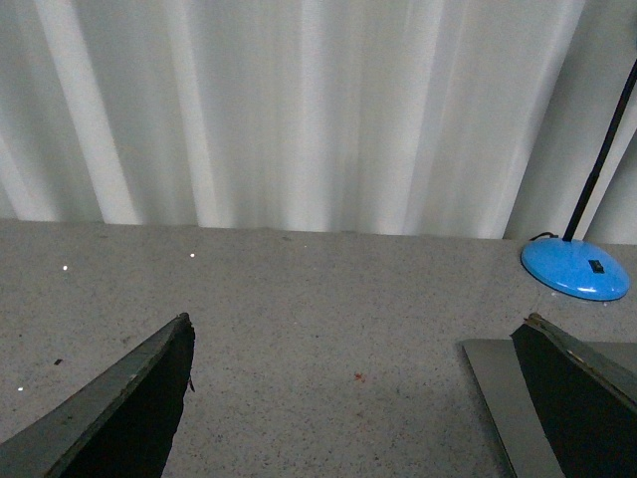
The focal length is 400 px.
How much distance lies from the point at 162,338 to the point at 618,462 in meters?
0.090

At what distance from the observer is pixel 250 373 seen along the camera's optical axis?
396 millimetres

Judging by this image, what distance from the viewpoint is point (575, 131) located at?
0.573 m

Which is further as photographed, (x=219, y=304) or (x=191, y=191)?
(x=191, y=191)

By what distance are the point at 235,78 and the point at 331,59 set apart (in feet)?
0.435

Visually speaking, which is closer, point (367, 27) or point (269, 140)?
point (367, 27)

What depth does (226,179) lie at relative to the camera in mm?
604

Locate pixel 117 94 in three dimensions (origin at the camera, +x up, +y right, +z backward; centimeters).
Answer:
(20.8, -27.6, -54.3)

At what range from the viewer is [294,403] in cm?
36.9

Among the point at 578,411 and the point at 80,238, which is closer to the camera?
the point at 578,411

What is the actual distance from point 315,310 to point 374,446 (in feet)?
0.603

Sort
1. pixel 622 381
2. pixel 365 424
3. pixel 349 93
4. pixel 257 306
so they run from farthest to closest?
1. pixel 349 93
2. pixel 257 306
3. pixel 365 424
4. pixel 622 381

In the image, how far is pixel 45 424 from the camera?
2.45 inches

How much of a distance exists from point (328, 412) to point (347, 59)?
42.9 centimetres

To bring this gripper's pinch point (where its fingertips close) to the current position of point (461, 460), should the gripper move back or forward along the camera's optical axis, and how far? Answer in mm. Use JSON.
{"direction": "forward", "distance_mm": 226}

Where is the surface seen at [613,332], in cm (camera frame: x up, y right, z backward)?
(-10.5, 35.7, -47.5)

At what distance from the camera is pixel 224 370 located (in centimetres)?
39.7

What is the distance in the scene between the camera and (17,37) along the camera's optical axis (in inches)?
20.39

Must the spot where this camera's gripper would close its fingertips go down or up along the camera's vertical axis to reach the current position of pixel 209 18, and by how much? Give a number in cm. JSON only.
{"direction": "up", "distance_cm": 30.1}

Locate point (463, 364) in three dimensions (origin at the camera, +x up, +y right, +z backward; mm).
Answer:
(-127, 154, -420)

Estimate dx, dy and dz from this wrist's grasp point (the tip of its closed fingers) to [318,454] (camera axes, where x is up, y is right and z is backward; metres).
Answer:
(-0.152, -0.008, -0.225)

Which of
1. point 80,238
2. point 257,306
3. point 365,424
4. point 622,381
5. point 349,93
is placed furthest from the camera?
point 80,238

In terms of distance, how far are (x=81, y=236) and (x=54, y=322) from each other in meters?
0.204

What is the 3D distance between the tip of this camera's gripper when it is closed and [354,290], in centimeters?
42.6

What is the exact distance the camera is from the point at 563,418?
0.083 metres

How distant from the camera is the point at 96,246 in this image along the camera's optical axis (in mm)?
586

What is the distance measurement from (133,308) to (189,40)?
33.4 cm
